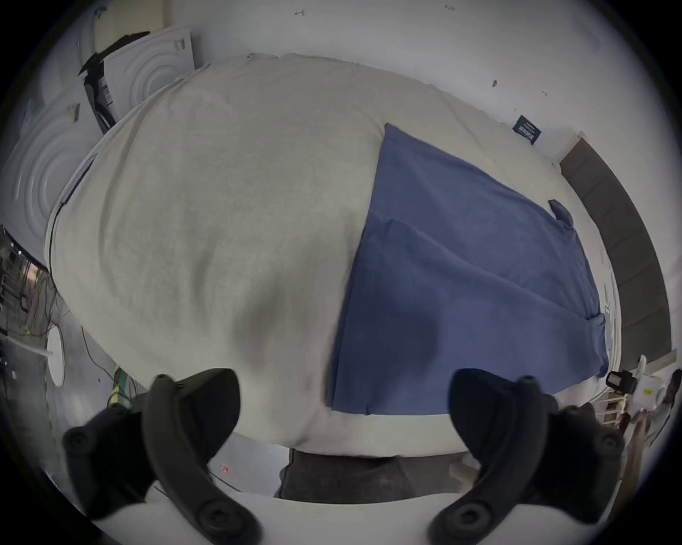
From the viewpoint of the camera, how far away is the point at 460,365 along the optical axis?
15.8cm

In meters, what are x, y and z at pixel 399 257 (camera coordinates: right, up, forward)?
(0.054, 0.015, 0.180)

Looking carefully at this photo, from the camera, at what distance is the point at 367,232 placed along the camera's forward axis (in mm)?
183

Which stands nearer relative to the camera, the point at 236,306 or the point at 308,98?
the point at 236,306

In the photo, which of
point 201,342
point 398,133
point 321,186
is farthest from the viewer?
point 398,133

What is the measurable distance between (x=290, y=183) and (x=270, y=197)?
0.03 meters

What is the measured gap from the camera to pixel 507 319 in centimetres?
17.9

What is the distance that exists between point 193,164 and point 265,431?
29.8 centimetres

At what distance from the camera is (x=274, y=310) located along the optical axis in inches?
5.81

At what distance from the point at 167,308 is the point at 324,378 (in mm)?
148

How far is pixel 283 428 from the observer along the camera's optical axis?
0.13 m

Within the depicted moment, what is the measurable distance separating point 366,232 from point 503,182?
32.2cm

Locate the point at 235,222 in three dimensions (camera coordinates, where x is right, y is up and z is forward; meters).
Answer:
(-0.097, 0.047, 0.167)

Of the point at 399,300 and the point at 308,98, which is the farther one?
the point at 308,98

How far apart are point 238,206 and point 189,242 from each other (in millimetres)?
59

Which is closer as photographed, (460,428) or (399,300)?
(460,428)

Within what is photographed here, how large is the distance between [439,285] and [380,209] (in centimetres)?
9.5

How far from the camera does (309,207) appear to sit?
0.18 meters

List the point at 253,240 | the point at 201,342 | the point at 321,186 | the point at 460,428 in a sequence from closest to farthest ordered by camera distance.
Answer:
1. the point at 460,428
2. the point at 201,342
3. the point at 253,240
4. the point at 321,186

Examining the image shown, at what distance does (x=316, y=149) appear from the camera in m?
0.22

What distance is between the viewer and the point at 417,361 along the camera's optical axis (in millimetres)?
155

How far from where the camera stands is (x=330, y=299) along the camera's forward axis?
157mm

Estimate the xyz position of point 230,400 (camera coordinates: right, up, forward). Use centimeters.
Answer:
(-4.7, -5.4, 6.7)
